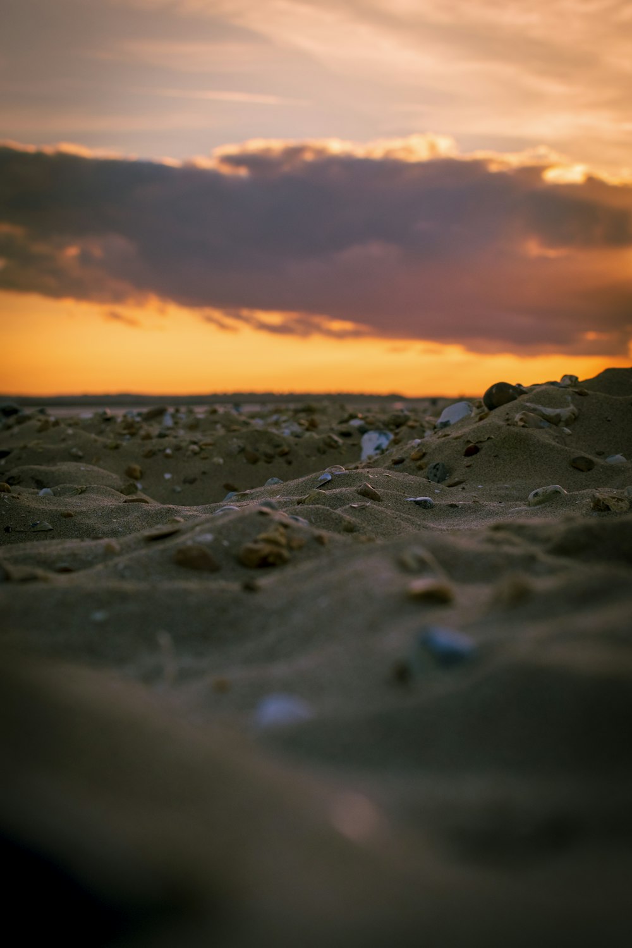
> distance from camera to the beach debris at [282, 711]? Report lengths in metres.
0.374 metres, roughly.
